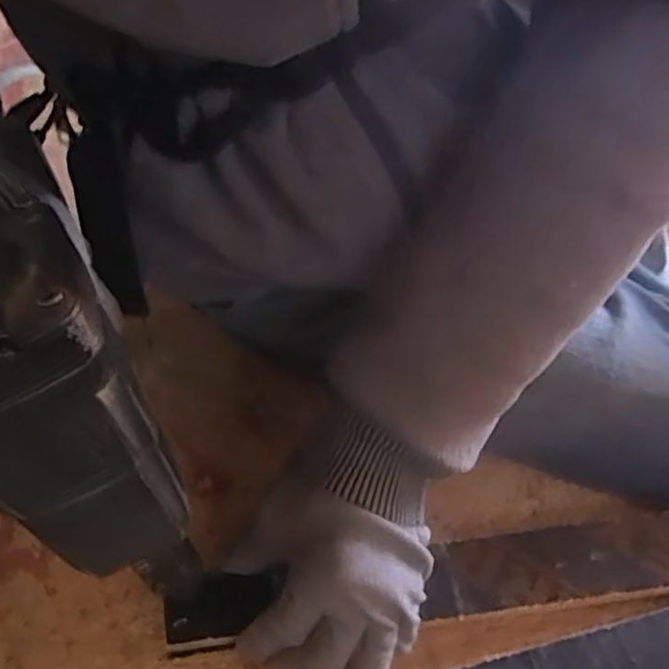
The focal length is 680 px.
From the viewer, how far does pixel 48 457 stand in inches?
8.53

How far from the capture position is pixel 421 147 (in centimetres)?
38.0

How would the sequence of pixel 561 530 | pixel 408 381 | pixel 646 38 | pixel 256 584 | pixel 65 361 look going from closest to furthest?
1. pixel 65 361
2. pixel 646 38
3. pixel 408 381
4. pixel 256 584
5. pixel 561 530

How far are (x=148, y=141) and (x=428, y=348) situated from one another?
176 mm

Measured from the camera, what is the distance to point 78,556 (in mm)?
273

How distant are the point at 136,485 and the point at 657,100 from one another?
25.2cm

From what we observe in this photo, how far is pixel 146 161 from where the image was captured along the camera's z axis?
36.4 cm

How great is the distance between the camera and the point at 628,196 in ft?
1.036

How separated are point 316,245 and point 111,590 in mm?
245

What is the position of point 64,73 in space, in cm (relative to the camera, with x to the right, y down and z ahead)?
(-14.7, -13.7, 37.1)

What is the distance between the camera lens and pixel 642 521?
46.2 cm

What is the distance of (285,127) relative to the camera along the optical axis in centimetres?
36.9

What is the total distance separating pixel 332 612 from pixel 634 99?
257mm

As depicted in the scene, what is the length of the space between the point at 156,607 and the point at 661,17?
37.9 cm

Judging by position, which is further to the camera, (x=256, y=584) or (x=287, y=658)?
(x=256, y=584)

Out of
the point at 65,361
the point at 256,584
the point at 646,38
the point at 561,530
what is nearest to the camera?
the point at 65,361

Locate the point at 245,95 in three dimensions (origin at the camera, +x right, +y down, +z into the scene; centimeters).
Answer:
(-4.8, -11.7, 35.9)

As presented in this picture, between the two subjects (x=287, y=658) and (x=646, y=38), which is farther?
(x=287, y=658)

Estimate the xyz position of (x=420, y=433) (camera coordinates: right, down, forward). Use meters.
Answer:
(0.040, 0.051, 0.341)

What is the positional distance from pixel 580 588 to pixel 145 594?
267 millimetres

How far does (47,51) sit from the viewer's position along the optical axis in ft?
1.189

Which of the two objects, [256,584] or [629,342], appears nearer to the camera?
[256,584]

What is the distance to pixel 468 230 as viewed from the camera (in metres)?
0.333
